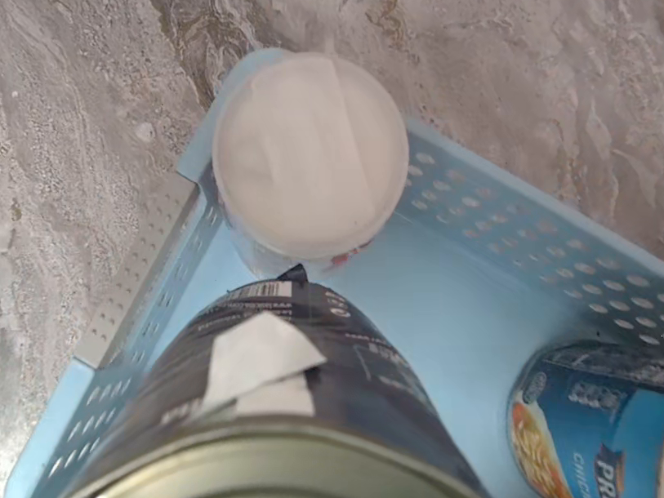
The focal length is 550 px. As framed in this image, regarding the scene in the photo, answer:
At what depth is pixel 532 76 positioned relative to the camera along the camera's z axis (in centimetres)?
33.3

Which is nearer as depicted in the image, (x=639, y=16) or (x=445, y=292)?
(x=445, y=292)

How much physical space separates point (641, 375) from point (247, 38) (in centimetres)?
25.0

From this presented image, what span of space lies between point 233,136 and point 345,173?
39mm

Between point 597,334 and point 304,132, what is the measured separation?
223mm

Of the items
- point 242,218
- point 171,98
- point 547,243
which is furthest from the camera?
point 171,98

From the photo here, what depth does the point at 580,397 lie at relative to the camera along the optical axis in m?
0.254

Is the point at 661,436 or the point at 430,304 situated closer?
the point at 661,436

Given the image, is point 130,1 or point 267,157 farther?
point 130,1

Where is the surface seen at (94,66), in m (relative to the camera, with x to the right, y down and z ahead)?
(-0.136, -0.096, 0.301)

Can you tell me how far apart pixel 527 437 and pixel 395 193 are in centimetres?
16.2

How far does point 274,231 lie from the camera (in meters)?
0.180

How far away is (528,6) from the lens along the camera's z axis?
1.111 feet

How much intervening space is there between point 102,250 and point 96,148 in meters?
0.054

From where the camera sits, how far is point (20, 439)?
0.893ft

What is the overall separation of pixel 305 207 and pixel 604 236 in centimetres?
13.8

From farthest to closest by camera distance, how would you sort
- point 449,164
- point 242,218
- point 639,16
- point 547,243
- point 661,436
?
point 639,16 → point 547,243 → point 449,164 → point 661,436 → point 242,218

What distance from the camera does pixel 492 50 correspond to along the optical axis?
1.090 feet

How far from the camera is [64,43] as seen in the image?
0.300 m

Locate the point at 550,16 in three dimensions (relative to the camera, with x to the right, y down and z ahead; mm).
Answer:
(127, -128, 339)

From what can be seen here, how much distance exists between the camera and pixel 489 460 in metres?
0.300

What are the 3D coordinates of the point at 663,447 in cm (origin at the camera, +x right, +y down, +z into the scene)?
(11.5, 6.5, 20.3)

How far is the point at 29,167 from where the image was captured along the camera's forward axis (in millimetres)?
289
